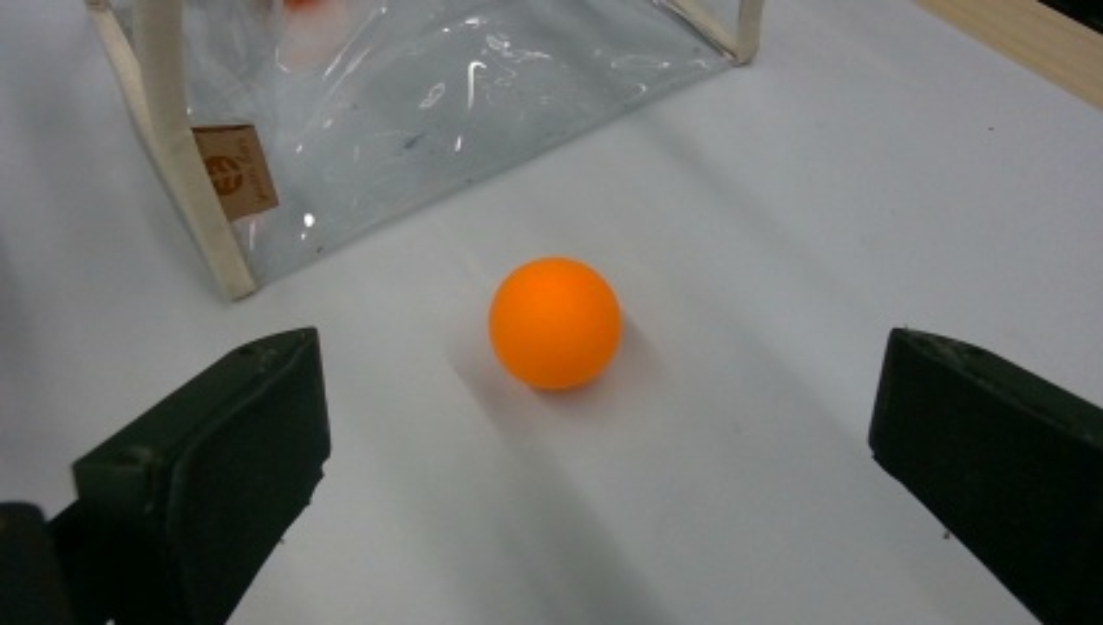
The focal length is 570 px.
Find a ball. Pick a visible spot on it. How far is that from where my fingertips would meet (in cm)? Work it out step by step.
Where the fingertips would meet: pixel (594, 355), depth ≈ 11.2 cm
Ball: pixel (555, 321), depth ≈ 15.5 cm
Ahead = object depth - fingertip depth = 15.5 - 11.2 = 4.3 cm
Right of the fingertips ≈ -0.7 cm
Down from the fingertips ≈ -0.6 cm
Total distance = sqrt(ahead^2 + right^2 + down^2) = sqrt(4.3^2 + (-0.7)^2 + (-0.6)^2) = 4.4 cm
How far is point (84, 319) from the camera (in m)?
0.197
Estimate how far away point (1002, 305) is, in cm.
19.8
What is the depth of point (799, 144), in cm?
23.8
